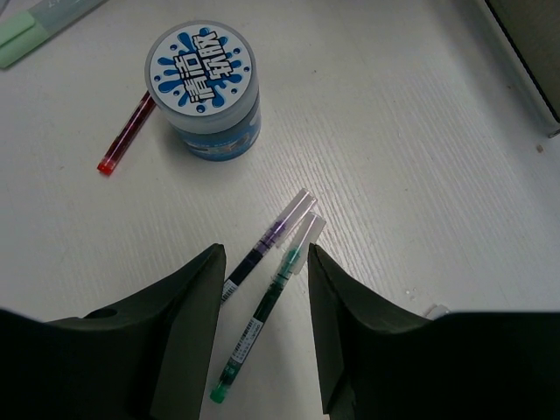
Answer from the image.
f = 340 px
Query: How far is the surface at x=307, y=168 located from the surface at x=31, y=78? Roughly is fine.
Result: Approx. 0.23 m.
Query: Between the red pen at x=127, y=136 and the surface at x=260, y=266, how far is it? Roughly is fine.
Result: Approx. 0.14 m.
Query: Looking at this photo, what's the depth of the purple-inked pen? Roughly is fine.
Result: Approx. 0.24 m.
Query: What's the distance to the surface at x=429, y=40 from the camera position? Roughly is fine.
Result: Approx. 0.28 m.
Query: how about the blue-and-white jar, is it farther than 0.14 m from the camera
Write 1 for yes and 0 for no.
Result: 1
